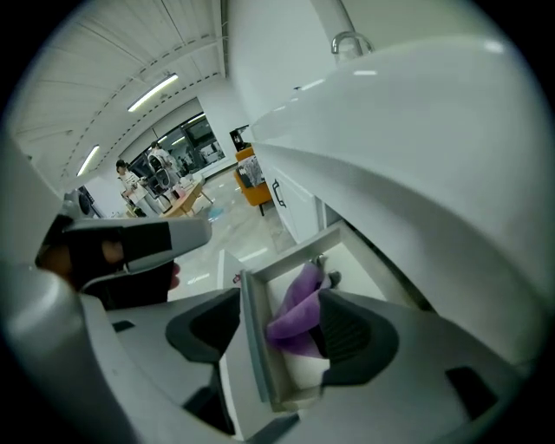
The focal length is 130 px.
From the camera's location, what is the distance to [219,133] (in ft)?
10.58

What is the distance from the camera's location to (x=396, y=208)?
74 millimetres

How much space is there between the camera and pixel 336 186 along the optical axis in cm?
14.2

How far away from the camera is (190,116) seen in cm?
269.4

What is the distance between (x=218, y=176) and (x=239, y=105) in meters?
2.15

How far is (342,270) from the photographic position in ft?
0.80

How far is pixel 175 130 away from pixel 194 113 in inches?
29.93

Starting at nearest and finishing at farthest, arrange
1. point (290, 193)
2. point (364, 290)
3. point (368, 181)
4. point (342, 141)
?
point (342, 141) → point (368, 181) → point (364, 290) → point (290, 193)

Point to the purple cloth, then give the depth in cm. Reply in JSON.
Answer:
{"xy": [294, 312], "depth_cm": 16.0}

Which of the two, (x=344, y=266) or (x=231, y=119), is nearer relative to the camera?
(x=344, y=266)

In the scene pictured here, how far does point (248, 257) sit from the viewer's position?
1036 millimetres

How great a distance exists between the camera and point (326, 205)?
0.23 meters

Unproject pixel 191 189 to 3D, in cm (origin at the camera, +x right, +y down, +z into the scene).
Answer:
(-124.9, -49.1, 164.1)

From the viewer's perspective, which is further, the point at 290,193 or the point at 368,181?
the point at 290,193

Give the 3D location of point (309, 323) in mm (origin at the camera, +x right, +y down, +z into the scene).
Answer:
(41, 134, 150)

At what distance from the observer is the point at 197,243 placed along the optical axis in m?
0.09

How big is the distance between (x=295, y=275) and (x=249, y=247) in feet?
2.90

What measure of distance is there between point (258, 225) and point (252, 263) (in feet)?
1.40
